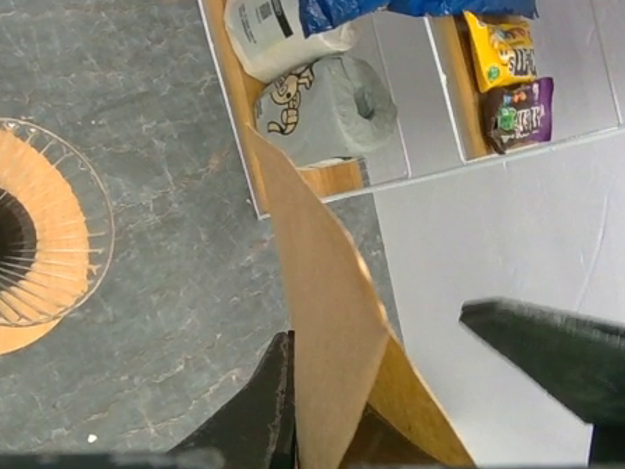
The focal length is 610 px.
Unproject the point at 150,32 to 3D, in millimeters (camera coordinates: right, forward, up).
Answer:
(-157, 594, 195)

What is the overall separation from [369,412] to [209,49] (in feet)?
1.999

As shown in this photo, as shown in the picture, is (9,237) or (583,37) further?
(583,37)

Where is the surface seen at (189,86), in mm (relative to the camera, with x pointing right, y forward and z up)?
(-125, 620, 149)

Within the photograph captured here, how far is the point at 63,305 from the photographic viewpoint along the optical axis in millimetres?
332

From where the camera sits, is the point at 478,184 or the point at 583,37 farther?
the point at 478,184

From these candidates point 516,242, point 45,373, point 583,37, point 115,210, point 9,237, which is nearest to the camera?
point 9,237

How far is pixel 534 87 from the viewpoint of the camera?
561 millimetres

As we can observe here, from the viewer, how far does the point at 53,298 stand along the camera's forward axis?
0.328m

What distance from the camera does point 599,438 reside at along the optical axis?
194mm

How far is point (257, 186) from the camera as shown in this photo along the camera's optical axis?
65.9cm

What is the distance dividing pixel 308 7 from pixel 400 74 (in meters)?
0.305

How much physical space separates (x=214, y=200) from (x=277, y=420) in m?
0.542

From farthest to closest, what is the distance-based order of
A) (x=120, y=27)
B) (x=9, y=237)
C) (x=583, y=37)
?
1. (x=583, y=37)
2. (x=120, y=27)
3. (x=9, y=237)

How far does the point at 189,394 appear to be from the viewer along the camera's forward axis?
55.6 centimetres

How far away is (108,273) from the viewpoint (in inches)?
20.27

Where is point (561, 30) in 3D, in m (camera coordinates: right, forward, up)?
(0.253, 0.628, 0.207)

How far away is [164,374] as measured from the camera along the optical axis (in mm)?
539

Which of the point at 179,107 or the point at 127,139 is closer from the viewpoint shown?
the point at 127,139

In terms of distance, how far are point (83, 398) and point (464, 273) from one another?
507 mm

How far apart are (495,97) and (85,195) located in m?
0.354

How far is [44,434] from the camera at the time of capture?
45.0 centimetres

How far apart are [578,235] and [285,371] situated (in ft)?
2.197
